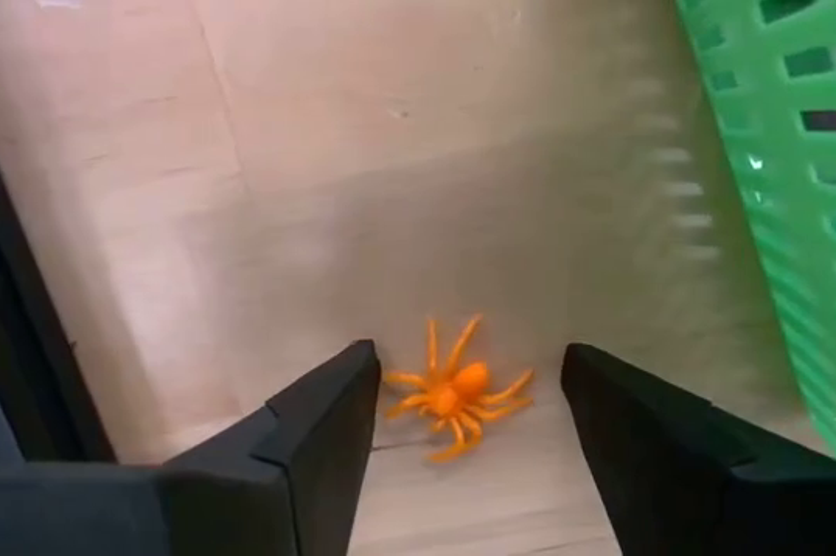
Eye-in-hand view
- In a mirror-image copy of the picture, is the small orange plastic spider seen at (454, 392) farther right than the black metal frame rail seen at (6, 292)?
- no
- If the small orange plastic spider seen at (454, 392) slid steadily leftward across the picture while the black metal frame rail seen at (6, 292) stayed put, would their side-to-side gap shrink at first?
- yes
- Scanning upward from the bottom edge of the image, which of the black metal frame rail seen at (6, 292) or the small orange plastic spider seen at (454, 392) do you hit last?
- the black metal frame rail
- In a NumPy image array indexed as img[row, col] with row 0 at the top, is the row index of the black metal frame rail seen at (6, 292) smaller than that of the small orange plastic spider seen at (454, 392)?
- yes
